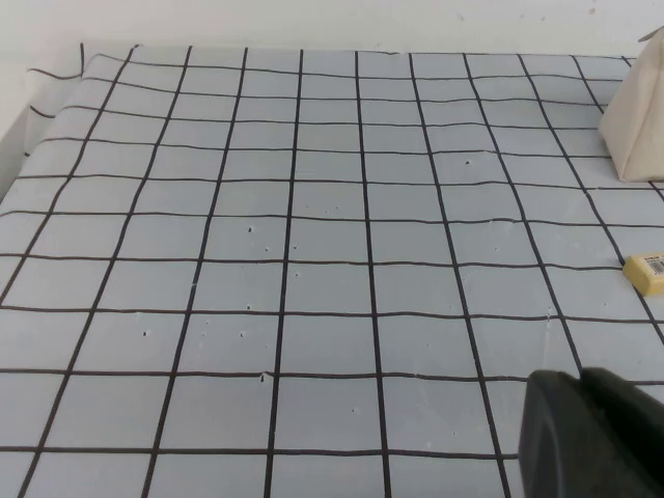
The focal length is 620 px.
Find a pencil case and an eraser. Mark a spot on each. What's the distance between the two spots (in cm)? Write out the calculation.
Pencil case: pixel (635, 129), depth ≈ 48.4 cm
Eraser: pixel (645, 270), depth ≈ 41.1 cm
Gap across the image ≈ 11.0 cm
Depth gap = 48.4 - 41.1 = 7.3 cm
Straight-line distance = √(gap across the image² + depth gap²) = √(11.0² + 7.3²) = 13.2 cm
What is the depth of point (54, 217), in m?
0.470
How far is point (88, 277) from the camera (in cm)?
42.0
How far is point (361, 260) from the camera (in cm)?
43.4
